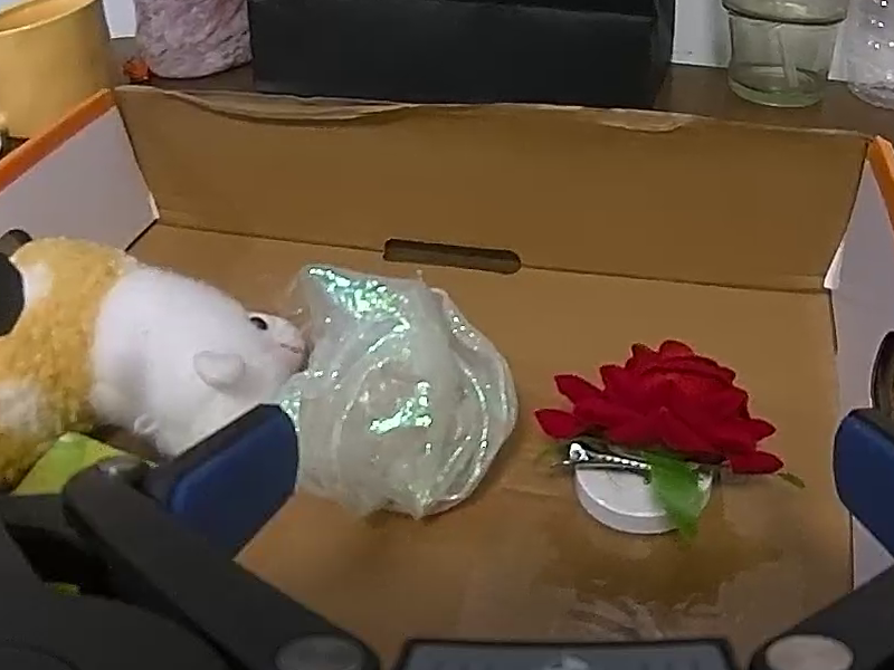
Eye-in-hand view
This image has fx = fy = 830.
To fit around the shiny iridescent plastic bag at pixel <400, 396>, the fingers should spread 6.5 centimetres.
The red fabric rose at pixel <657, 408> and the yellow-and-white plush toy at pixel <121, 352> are 16.0 centimetres apart.
